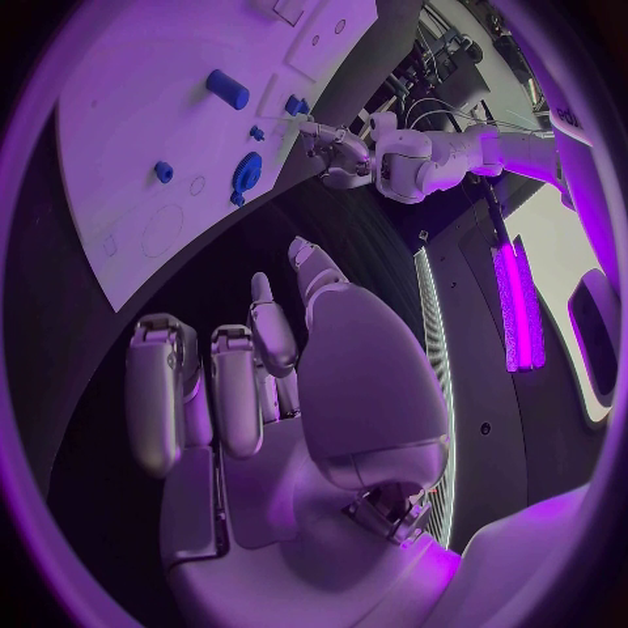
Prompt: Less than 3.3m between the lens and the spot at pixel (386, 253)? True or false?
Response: true

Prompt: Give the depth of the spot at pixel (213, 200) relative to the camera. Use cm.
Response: It's roughly 22.4cm from the lens.

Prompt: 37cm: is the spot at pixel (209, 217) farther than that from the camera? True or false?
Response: false

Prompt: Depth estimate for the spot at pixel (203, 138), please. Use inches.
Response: 5.0in or so.

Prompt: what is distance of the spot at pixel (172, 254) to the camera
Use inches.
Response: The spot at pixel (172, 254) sits about 8.1in away.

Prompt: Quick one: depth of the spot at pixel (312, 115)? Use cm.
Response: Approximately 28.2cm.

